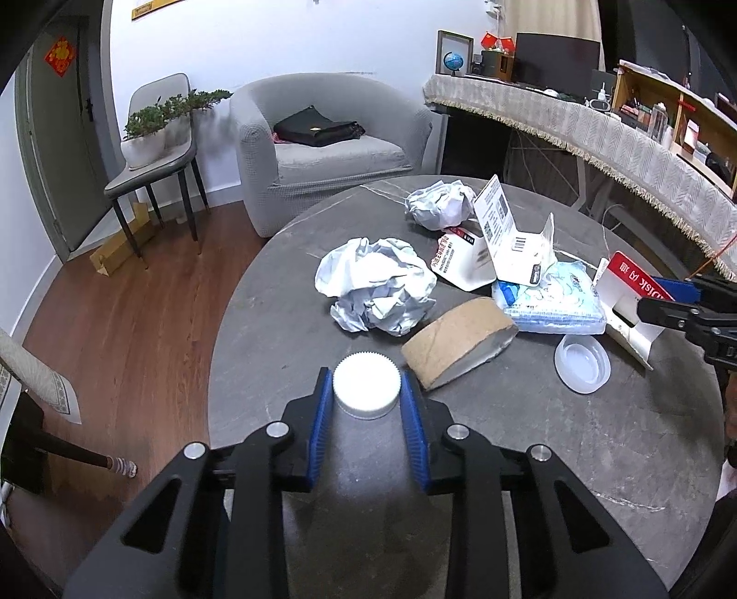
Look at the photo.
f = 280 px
real distance the spot at 226,204 to the spot at 261,79: 73.0 centimeters
viewer distance to the spot at 301,517: 8.7 centimeters
the spot at 463,109 range from camera: 109.5 centimeters
camera range to the spot at 427,101: 129.1 centimeters
the spot at 349,426 observed depth: 11.7 centimeters
